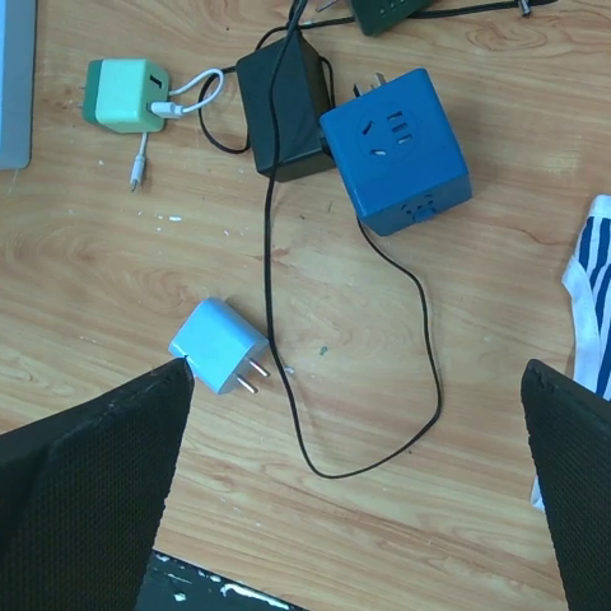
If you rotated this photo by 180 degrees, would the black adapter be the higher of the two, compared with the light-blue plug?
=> no
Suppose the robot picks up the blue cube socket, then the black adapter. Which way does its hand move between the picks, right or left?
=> left
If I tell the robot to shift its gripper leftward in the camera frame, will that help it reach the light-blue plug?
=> yes
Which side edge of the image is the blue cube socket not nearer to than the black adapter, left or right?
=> left
